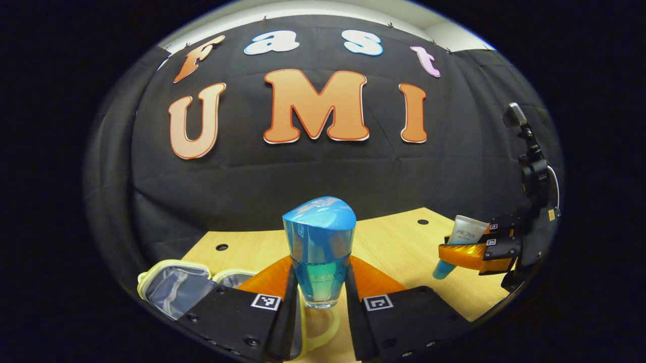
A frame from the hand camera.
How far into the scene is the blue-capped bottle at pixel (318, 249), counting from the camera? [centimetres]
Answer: The depth is 9 centimetres.
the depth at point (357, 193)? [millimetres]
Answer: It's 632 millimetres away.
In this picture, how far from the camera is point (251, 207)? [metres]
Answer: Its depth is about 0.59 metres.
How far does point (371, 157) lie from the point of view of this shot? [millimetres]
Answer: About 585 millimetres from the camera.
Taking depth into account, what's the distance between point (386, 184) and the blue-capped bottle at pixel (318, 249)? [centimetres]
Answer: Just about 61 centimetres.
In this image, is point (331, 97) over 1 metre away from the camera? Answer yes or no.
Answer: no
